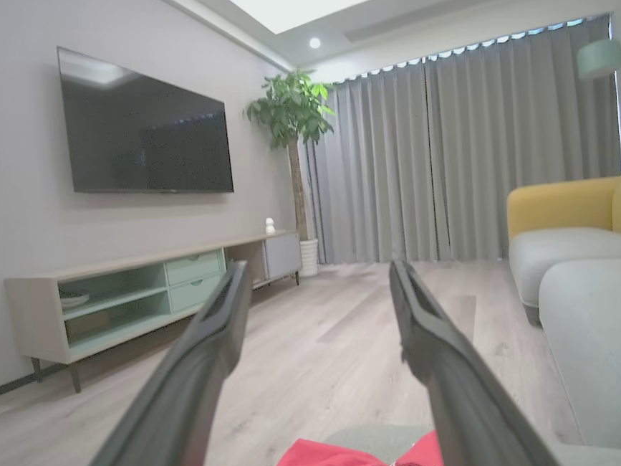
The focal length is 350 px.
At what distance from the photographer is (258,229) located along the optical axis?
3.226 metres

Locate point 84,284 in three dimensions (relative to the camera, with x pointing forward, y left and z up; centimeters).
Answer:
(179.6, 116.0, -26.8)

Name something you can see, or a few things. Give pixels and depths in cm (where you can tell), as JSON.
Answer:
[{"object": "television", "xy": [146, 139], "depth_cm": 215.5}, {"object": "pale green cabinet", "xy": [146, 297]}]

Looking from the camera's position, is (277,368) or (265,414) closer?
(265,414)

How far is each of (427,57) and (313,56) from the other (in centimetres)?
123.4

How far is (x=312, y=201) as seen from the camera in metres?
4.198

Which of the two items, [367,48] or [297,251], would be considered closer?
[297,251]

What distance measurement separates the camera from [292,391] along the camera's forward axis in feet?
4.254

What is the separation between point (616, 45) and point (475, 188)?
147.6 centimetres

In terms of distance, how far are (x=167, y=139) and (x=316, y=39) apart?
209.6 cm

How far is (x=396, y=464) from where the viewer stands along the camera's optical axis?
0.961 ft

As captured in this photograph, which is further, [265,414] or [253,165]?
[253,165]

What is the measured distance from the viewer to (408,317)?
0.305 ft

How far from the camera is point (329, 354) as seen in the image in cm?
158.3

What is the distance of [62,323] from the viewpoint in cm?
144.2

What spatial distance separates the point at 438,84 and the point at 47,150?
3.297m

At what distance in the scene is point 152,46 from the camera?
235.5 centimetres

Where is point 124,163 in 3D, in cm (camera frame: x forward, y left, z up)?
(201.8, 105.8, 39.4)
